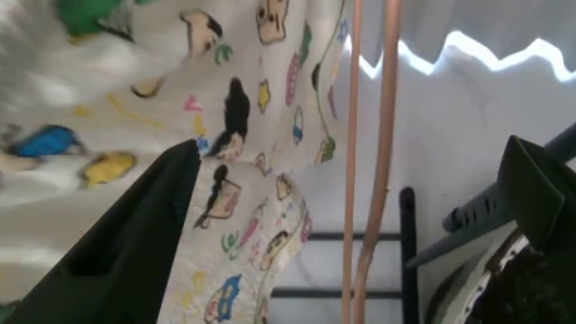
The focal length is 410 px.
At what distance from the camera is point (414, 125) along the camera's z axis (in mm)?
1125

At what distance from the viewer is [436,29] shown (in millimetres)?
1002

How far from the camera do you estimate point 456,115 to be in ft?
3.671

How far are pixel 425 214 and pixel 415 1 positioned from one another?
0.528m

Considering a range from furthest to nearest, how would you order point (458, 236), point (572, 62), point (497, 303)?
point (572, 62) > point (497, 303) > point (458, 236)

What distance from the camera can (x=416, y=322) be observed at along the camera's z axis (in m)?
0.945

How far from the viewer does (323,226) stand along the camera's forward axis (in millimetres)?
1065

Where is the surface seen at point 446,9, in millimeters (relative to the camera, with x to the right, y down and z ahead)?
(375, -361, 937)

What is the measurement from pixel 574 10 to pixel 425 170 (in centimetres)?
52.7

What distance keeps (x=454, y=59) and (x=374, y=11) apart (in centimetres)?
31.7

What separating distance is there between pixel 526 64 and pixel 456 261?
0.614m

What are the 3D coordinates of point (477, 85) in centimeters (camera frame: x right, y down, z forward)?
(54.4, -22.2, 113.7)

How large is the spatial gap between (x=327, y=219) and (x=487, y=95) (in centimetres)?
58.0

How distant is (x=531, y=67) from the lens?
113.5 centimetres

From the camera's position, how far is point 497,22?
3.268 ft

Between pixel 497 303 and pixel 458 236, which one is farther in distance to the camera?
pixel 497 303

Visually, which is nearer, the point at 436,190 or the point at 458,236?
the point at 458,236

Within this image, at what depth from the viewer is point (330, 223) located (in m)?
1.066

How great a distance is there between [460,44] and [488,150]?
1.009ft

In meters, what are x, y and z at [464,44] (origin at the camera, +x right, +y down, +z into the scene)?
(0.495, -0.330, 1.111)

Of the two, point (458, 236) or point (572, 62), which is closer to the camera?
point (458, 236)

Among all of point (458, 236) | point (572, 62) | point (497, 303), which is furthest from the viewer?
point (572, 62)

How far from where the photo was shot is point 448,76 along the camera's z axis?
1.146m
